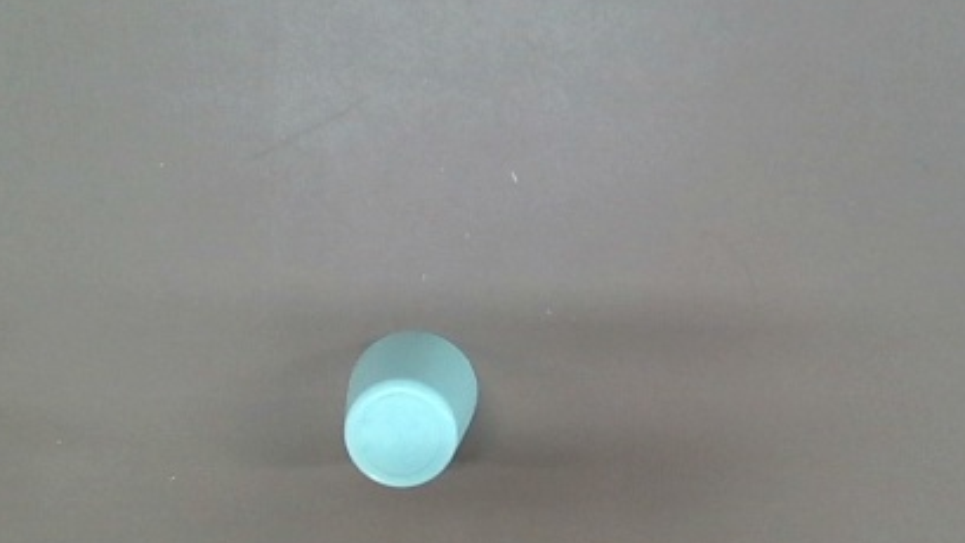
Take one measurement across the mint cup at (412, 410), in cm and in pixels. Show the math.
Actual size ≈ 6.2 cm
Endpoints: (349, 389), (465, 428)
Apparent size = √((465 - 349)² + (428 - 389)²) = 122 px
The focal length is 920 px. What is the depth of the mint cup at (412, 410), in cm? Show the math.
Distance = focal length × actual size / apparent size = 920 × 6.2 / 122 = 46.8 cm
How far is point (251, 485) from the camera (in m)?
0.545
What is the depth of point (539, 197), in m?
0.519
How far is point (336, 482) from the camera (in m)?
0.546
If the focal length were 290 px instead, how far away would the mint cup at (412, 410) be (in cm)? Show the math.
Distance = focal length × actual size / apparent size = 290 × 6.2 / 122 = 14.7 cm
